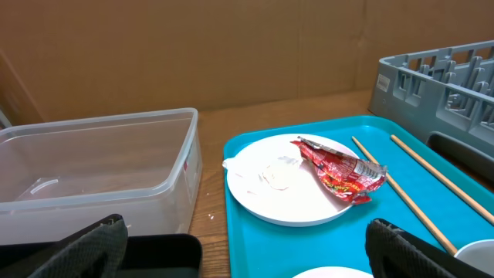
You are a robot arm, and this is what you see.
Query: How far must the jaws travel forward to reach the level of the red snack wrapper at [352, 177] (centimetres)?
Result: Around 18.6cm forward.
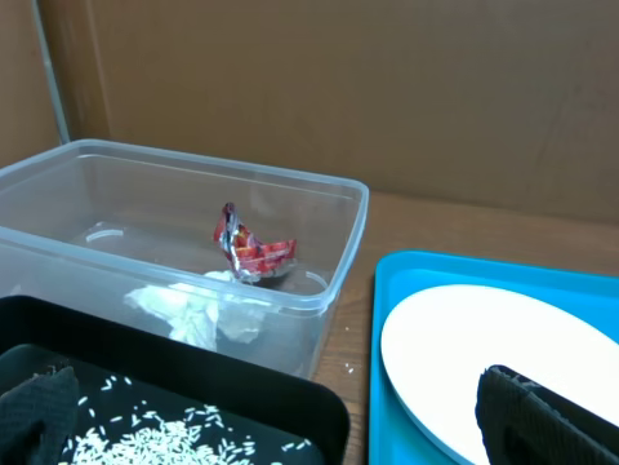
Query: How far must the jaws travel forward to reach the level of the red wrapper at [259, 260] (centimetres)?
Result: Around 22.9cm forward.
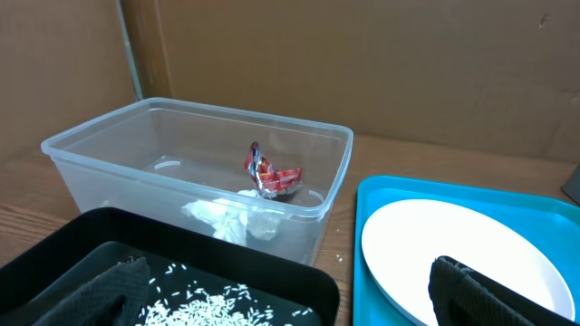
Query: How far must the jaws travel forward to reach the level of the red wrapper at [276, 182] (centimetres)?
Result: Around 22.8cm forward.
